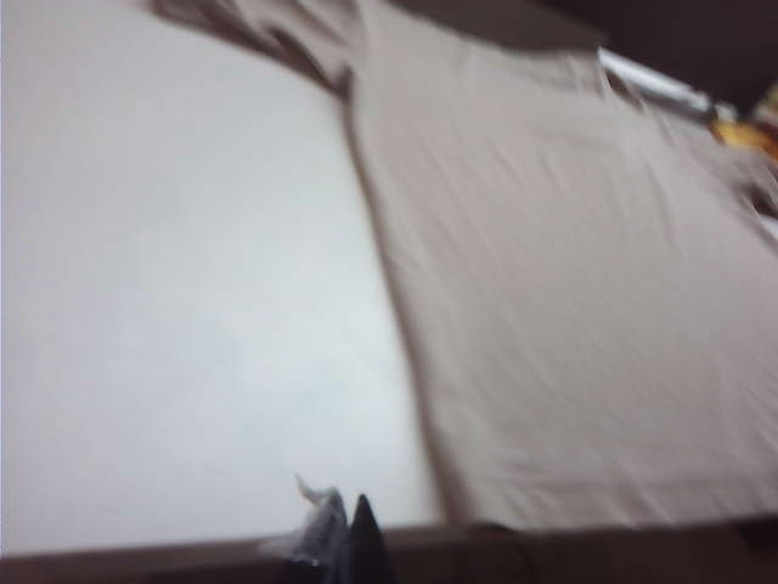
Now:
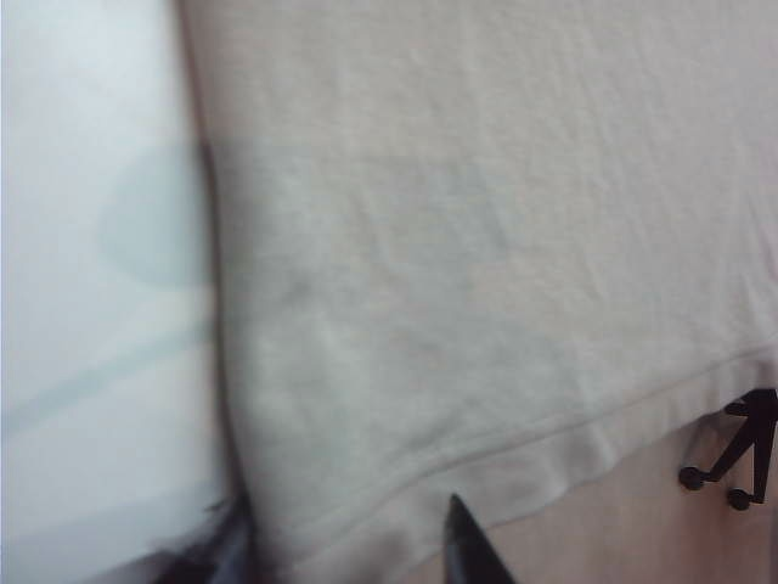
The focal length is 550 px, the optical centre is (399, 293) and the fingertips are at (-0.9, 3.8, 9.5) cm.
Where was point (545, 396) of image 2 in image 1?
[599, 467]
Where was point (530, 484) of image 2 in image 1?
[600, 510]
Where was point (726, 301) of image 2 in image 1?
[743, 441]
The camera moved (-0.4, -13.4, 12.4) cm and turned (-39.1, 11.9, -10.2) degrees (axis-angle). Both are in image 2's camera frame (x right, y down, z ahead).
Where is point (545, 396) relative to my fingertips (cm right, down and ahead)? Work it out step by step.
In image 1: (599, 467)
Lens distortion: small
Without the rotation = (599, 467) rotated by (39.1, -11.9, 10.2) degrees = (477, 100)
Shift in y = 100 - 396 = -296 px
Pixels from centre = 100 - 293 = -193 px
Depth = (focal length * move down - pixels from centre * move ahead) / shift = (550 * (-13.4) - (-193) * 12.4) / (-296) = (-7370 - (-2393.2)) / (-296) = -4976.8 / (-296) = 16.8 cm
Right of the camera = (x - centre x) * depth / focal length = (545 - 399) * 16.8 / 550 = 4.5 cm
Down from the camera = (y - centre y) * depth / focal length = (396 - 293) * 16.8 / 550 = 3.1 cm
Offset = (right, down, depth) - fingertips = (4.5, 3.1, 16.8) - (-0.9, 3.8, 9.5) = (5.4, -0.7, 7.3) cm
Between the fingers? no
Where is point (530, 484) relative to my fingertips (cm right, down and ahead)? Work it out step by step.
In image 1: (600, 510)
Lens distortion: small
Without the rotation = (600, 510) rotated by (39.1, -11.9, 10.2) degrees = (465, 139)
Shift in y = 139 - 484 = -345 px
Pixels from centre = 139 - 293 = -154 px
Depth = (focal length * move down - pixels from centre * move ahead) / shift = (550 * (-13.4) - (-154) * 12.4) / (-345) = (-7370 - (-1909.6)) / (-345) = -5460.4 / (-345) = 15.8 cm
Right of the camera = (x - centre x) * depth / focal length = (530 - 399) * 15.8 / 550 = 3.8 cm
Down from the camera = (y - centre y) * depth / focal length = (484 - 293) * 15.8 / 550 = 5.5 cm
Offset = (right, down, depth) - fingertips = (3.8, 5.5, 15.8) - (-0.9, 3.8, 9.5) = (4.7, 1.7, 6.3) cm
Between the fingers? no
